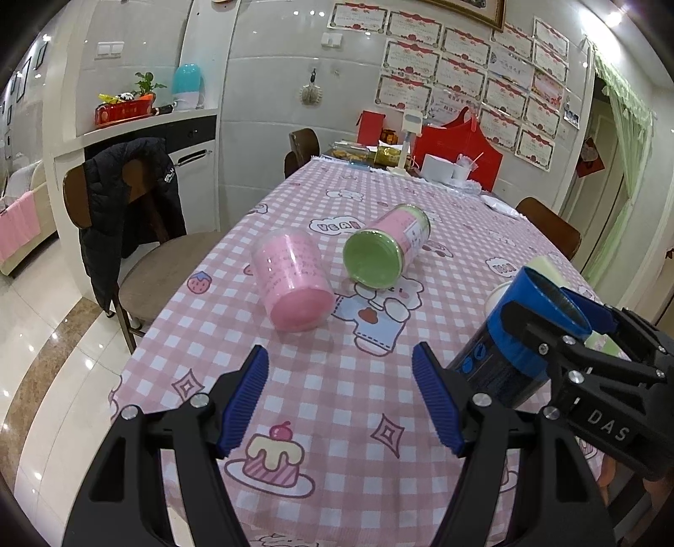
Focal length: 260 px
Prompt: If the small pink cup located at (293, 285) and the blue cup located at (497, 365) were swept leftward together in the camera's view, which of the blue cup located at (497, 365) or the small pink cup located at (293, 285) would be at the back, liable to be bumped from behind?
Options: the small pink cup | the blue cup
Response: the blue cup

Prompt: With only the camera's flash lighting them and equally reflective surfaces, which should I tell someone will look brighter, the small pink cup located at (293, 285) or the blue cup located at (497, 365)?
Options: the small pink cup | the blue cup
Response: the blue cup

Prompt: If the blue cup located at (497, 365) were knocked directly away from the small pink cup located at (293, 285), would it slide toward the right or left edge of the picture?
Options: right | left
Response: right

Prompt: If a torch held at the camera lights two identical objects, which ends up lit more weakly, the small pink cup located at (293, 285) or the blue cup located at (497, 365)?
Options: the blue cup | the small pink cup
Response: the small pink cup

